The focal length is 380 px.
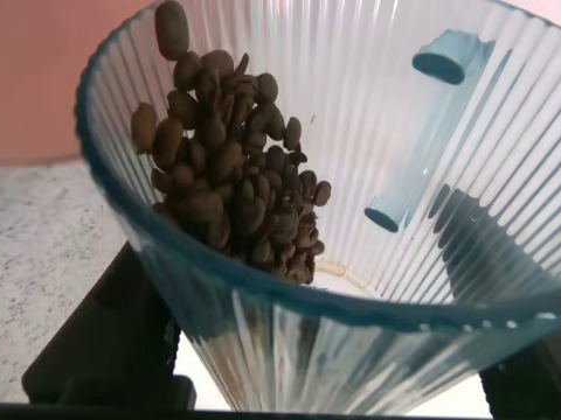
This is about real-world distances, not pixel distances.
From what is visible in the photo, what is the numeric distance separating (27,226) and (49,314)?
0.08 metres

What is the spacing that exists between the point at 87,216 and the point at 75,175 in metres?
0.03

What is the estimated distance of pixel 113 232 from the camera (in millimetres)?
266

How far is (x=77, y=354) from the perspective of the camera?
68 millimetres

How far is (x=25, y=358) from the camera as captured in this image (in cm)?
23.1

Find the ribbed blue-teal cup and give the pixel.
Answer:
(407, 152)

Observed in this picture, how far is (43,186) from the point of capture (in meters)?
0.18

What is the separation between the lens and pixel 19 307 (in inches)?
8.13

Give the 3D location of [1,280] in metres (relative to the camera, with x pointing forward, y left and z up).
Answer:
(0.186, 0.136, -0.035)

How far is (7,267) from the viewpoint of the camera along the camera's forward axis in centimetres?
18.6

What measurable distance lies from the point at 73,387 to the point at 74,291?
219 mm

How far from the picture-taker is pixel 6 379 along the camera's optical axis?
0.22m

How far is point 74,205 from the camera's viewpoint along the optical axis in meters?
0.21

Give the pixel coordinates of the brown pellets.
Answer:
(227, 152)

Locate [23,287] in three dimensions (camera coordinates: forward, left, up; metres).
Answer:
(0.204, 0.138, -0.042)
